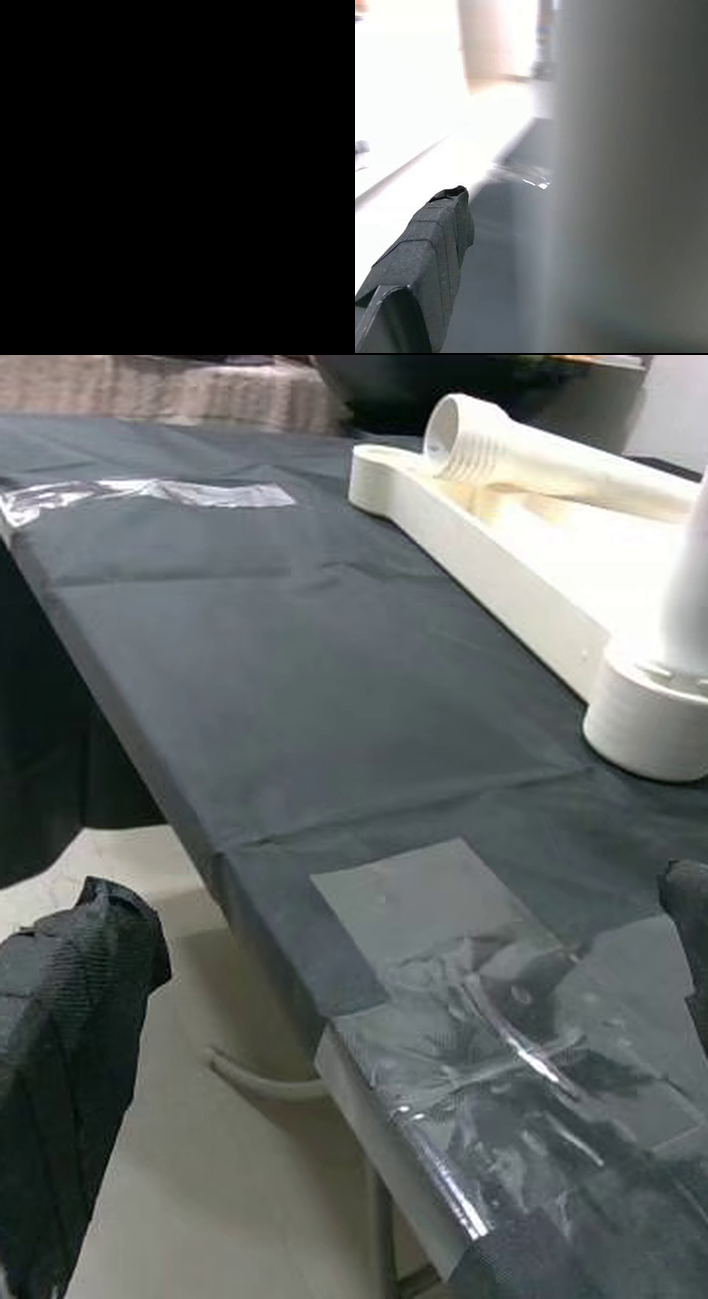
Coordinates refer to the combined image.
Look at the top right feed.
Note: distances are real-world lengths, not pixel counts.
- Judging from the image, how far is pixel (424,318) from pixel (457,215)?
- 3.2 cm
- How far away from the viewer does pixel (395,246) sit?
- 6.8 cm
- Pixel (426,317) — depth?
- 6.4 cm
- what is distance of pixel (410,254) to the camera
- 6.5 cm
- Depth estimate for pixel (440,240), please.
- 7.3 cm
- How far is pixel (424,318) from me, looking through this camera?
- 6.4 cm
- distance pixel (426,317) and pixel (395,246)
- 1.8 cm
